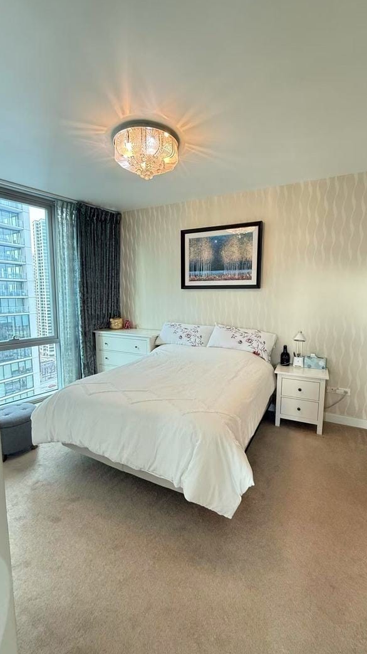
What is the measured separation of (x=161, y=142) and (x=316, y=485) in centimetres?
265

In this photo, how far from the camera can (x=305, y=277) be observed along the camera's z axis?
3.03m

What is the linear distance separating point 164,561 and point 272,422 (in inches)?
74.3

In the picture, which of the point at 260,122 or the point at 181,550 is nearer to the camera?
the point at 181,550

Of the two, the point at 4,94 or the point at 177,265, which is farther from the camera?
the point at 177,265

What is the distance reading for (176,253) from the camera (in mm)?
3755

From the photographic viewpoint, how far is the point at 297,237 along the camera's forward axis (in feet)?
9.91

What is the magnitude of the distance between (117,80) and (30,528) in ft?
8.48

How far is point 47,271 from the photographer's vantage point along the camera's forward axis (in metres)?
3.59

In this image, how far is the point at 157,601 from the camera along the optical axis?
1.29 metres

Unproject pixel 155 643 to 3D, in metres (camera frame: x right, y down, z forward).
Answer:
(-0.11, 1.26, 1.14)

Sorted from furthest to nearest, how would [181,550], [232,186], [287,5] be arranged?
[232,186] > [181,550] > [287,5]

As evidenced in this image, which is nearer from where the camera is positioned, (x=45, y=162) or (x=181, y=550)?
(x=181, y=550)

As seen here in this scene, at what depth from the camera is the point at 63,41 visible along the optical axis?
1307 millimetres

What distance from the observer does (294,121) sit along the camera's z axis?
6.18 ft

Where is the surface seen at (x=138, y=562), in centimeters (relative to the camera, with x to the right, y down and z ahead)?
(-24, 122, 148)

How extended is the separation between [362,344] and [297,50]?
2455mm

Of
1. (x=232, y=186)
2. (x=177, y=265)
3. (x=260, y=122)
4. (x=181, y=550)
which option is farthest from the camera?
(x=177, y=265)

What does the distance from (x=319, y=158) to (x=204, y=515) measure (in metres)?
2.88

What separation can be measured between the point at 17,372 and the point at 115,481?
6.72ft

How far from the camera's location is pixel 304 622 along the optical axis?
120cm

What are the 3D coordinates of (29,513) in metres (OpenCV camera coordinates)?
(-0.97, 1.18, 1.80)

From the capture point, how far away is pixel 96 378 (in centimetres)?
232
